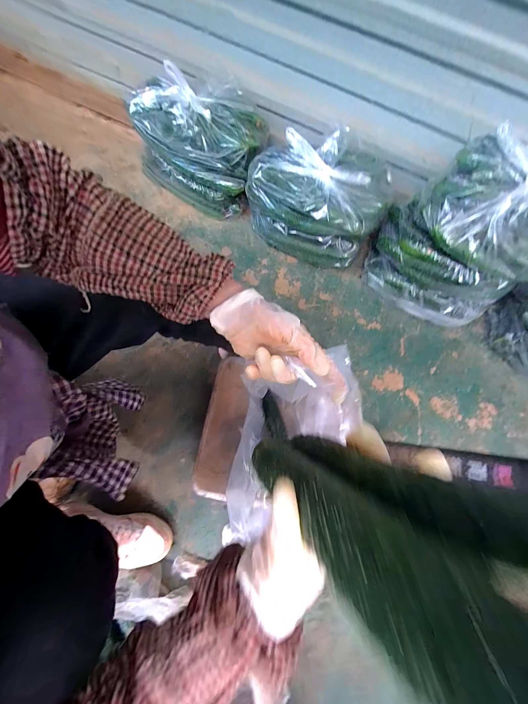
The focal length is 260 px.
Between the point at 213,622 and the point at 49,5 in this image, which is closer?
the point at 213,622

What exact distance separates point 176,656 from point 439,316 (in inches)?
34.42

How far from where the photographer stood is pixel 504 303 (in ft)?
2.530

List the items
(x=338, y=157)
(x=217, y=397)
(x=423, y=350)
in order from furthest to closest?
1. (x=423, y=350)
2. (x=338, y=157)
3. (x=217, y=397)

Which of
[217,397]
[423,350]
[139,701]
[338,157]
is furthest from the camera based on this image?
[423,350]

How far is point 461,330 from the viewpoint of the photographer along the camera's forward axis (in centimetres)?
84.7

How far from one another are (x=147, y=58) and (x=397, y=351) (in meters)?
1.589

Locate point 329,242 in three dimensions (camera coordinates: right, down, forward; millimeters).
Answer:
(191, -321, 751)

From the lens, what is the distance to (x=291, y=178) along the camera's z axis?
2.294 feet

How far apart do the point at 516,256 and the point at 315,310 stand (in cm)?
47.2

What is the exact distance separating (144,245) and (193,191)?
782 millimetres

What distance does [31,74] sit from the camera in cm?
111.1

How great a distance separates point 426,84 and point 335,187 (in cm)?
81.9

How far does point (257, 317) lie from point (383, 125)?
1218mm

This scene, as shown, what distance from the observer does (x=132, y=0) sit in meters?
1.035

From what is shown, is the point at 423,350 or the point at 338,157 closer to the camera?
the point at 338,157

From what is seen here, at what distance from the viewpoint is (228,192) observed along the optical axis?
2.755ft

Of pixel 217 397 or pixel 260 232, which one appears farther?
pixel 260 232

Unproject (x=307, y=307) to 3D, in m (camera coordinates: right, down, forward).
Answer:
(0.143, -0.146, 0.833)

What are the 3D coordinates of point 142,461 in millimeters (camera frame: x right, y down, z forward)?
(-297, 267, 625)

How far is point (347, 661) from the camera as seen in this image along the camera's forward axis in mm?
550

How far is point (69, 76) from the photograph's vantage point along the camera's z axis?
1176 mm

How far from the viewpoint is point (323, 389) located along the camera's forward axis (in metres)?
0.541
